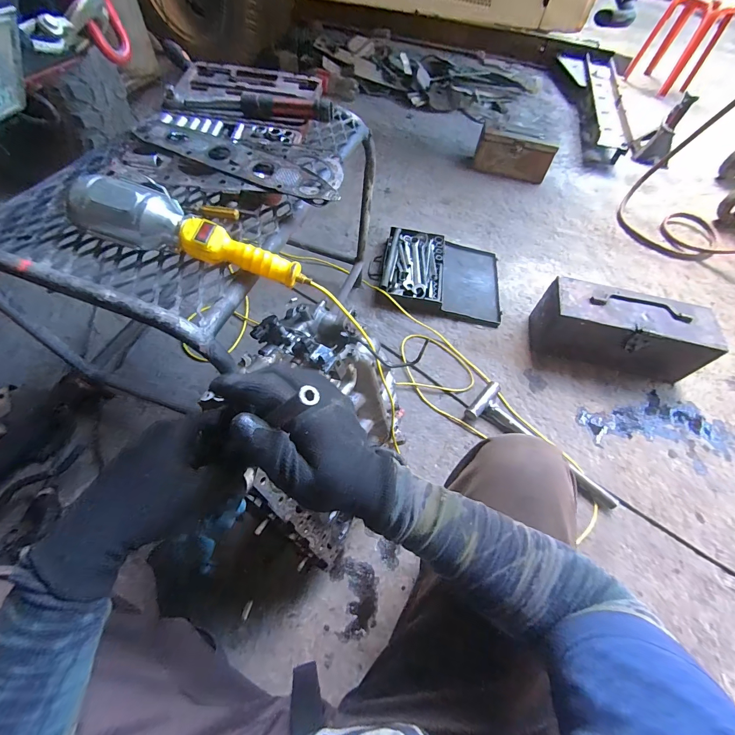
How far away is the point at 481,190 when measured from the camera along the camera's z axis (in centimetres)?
153.7

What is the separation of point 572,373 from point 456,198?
2.891 ft

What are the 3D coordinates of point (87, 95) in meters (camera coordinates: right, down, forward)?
(-0.782, -0.760, 0.989)

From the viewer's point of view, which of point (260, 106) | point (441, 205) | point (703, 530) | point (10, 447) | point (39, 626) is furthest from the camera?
point (441, 205)

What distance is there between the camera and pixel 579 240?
4.746 ft

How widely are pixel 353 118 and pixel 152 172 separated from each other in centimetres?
43.4

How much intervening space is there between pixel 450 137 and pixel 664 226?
1.09m

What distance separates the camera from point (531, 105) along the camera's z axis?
2107 millimetres

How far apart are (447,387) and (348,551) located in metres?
0.50

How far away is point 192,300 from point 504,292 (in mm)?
1079

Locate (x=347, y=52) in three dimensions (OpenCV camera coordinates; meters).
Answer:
(-0.112, -1.798, 2.022)

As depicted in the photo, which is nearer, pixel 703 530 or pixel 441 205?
pixel 703 530

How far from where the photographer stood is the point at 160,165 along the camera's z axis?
0.55m

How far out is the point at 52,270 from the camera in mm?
445

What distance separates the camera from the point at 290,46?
179.2 cm

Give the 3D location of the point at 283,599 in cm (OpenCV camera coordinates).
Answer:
(-16.6, 46.0, 70.4)

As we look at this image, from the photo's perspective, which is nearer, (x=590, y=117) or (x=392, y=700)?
(x=392, y=700)

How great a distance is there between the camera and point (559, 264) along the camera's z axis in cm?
135.8

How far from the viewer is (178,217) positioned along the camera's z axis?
1.527 feet

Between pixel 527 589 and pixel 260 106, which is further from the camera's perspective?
pixel 260 106

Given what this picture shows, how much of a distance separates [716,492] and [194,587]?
4.227 feet

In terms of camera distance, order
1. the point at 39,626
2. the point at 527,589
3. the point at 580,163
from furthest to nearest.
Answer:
1. the point at 580,163
2. the point at 527,589
3. the point at 39,626

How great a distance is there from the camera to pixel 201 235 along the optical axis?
0.46 metres
